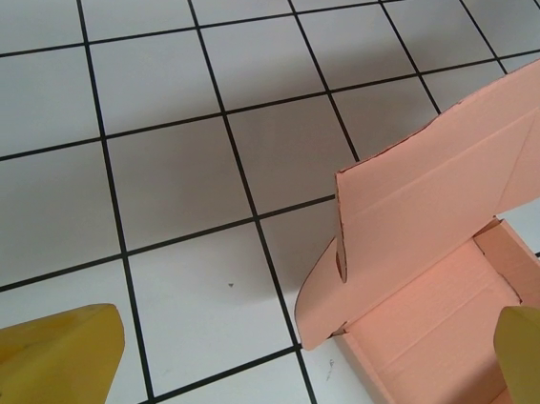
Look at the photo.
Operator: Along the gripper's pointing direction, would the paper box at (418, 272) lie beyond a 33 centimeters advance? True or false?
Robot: false
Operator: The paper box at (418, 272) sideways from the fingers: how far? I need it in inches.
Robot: right: 3.4 inches
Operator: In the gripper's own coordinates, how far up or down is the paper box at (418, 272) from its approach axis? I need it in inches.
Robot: down: 4.5 inches
